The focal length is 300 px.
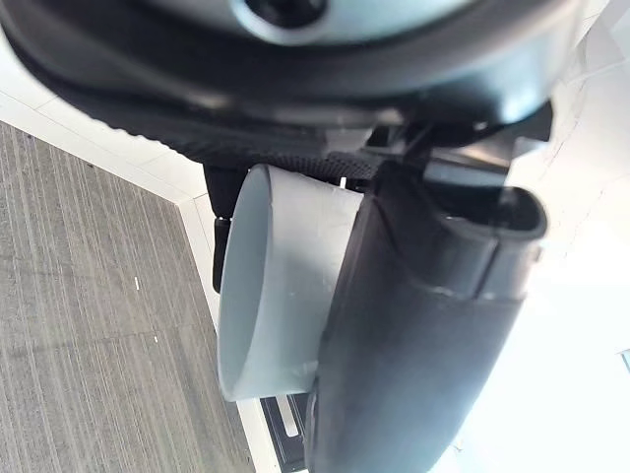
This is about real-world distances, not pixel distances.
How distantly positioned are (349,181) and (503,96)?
71 millimetres

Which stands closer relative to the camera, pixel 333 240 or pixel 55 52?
pixel 55 52

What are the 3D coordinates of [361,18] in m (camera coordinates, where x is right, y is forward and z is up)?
(0.005, 0.042, 0.032)

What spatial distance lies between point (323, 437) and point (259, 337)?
30mm

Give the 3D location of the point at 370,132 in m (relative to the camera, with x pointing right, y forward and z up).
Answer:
(0.008, 0.051, 0.020)

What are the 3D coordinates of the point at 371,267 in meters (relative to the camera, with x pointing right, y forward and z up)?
(0.009, 0.057, -0.004)

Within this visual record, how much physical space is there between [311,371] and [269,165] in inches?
2.71

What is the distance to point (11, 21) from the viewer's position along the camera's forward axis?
0.140 feet

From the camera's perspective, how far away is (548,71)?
0.045 m

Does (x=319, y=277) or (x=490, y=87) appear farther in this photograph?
(x=319, y=277)

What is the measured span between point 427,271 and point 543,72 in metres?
0.035

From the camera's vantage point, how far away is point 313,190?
0.096 meters

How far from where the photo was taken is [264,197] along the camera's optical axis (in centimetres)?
10.6

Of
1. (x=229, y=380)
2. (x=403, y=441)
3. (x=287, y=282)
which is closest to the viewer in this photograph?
(x=403, y=441)

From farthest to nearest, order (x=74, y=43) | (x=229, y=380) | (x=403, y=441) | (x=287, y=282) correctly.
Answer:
(x=229, y=380) → (x=287, y=282) → (x=403, y=441) → (x=74, y=43)

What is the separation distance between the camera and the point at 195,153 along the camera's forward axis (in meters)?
0.099

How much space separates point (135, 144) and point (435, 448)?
4.683 feet

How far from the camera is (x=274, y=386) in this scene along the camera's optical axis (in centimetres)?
9.1

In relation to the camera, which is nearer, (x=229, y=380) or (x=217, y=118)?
(x=217, y=118)

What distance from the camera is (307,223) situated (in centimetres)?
8.9

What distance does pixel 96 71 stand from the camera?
45 millimetres

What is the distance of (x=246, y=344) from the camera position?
136mm

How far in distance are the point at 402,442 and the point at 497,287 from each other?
40 millimetres
